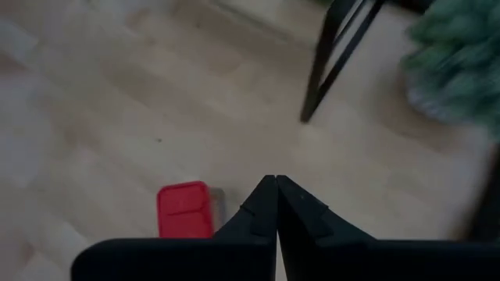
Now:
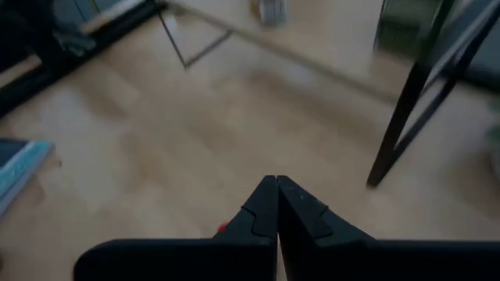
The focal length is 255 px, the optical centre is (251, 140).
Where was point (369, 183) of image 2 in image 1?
[301, 120]
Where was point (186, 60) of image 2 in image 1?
out of view
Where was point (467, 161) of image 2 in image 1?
[386, 86]
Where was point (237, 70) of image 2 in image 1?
out of view
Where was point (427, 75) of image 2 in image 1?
[338, 26]
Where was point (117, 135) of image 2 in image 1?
[24, 96]
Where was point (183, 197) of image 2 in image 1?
[121, 157]
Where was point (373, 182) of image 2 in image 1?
[305, 117]
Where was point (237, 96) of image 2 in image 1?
[159, 34]
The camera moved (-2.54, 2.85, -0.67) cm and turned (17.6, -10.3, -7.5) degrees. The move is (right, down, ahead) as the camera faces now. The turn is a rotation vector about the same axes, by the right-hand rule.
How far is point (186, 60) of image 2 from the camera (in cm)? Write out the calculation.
Same point in image 1: out of view, so can't triangulate
Depth by eye ≈ 51.6 cm
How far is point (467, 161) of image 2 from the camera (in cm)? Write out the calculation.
Same point in image 1: (386, 86)
Lens distortion: small
Corrected for the turn = (386, 86) rotated by (-17.6, 10.3, 7.5) degrees = (452, 187)
Parallax in y = 187 - 161 = 26 px
Pixels from centre = 187 - 140 = 47 px
Depth = (focal length · move down - pixels from centre · move ahead) / parallax = (255 · 2.85 - 47 · (-0.67)) / 26 = (726.75 - (-31.49)) / 26 = 758.24 / 26 = 29.2 cm
